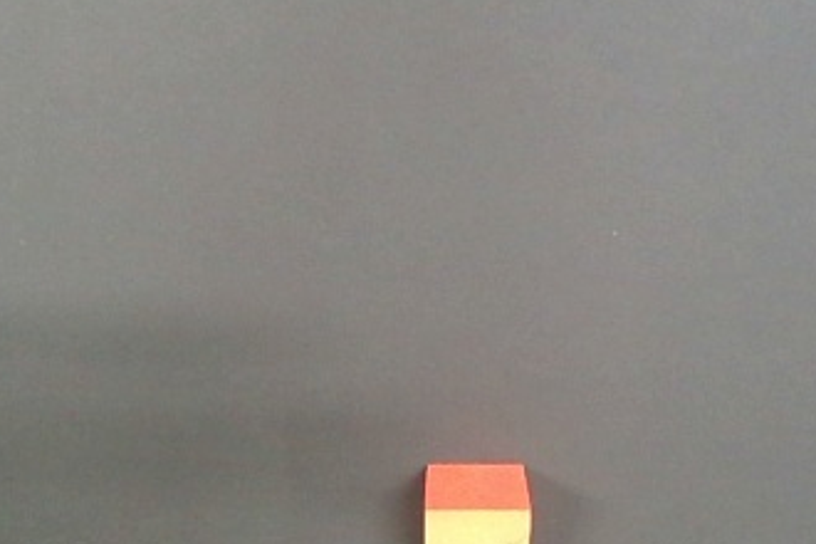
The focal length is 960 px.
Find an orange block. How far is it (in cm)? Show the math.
Position in the image: (476, 503)
Edges: (426, 537), (530, 537)
Size in the image = 530 - 426 = 104 px
True size ~ 5.9 cm
Distance = focal length * true size / size in the image = 960 * 5.9 / 104 = 54.5 cm
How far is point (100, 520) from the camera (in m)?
0.614
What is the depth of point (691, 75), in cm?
53.9
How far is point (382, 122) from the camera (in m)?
0.553
